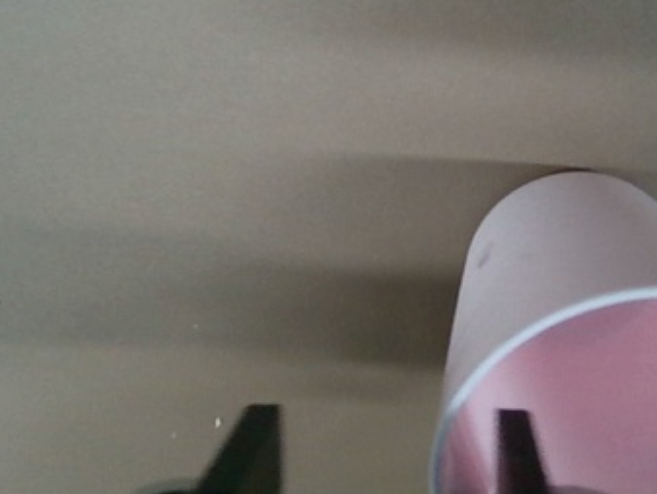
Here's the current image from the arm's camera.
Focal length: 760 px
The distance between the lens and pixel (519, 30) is 17.8 cm.
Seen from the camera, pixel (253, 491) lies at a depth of 14.8 cm.
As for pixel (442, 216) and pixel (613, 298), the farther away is pixel (442, 216).
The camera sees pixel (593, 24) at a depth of 17.5 cm.
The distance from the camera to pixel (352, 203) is 20.4 cm.
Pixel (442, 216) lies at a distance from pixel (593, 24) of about 6.4 cm.
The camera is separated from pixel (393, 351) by 22.3 cm.
